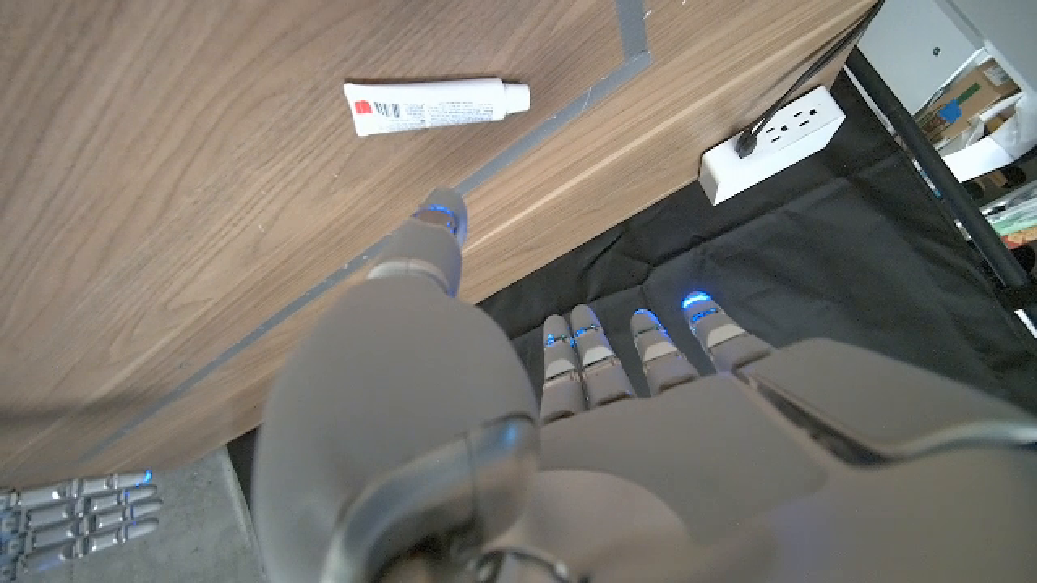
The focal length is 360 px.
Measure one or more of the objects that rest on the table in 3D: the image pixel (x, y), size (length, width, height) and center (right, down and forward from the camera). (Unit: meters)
1. white tube: [376, 109], [0.118, 0.023, 0.021], [-0.050, -0.119, 0.247] m

